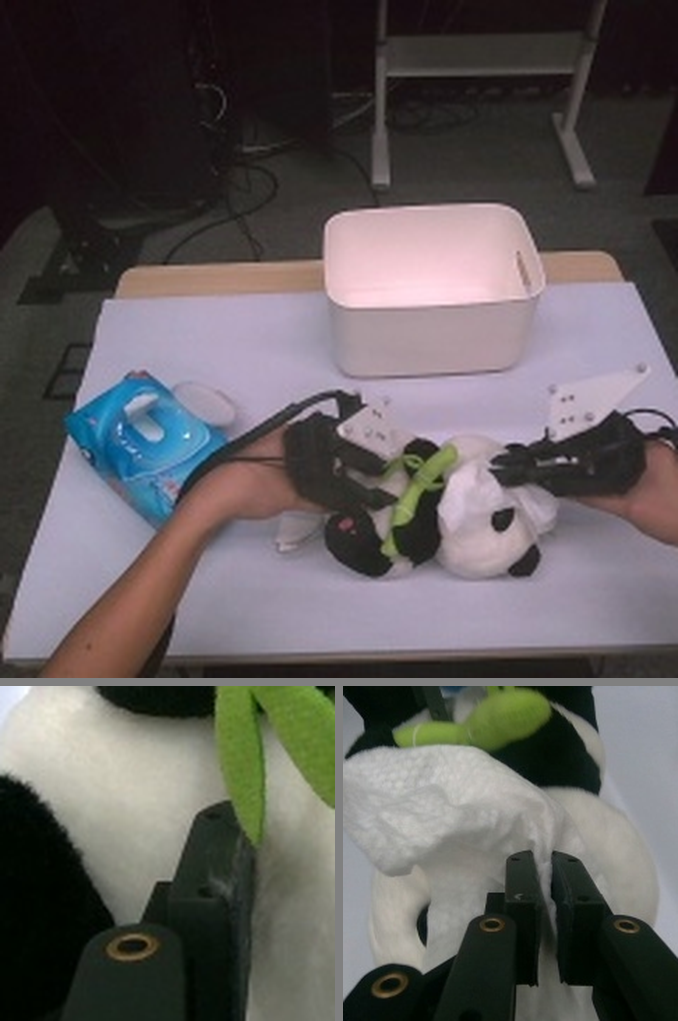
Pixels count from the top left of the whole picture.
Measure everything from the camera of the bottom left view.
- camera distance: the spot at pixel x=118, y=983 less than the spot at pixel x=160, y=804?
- yep
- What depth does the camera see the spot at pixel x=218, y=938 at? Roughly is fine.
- It's 0.07 metres away.
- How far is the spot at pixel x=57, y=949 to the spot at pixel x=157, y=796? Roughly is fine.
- roughly 0.03 metres
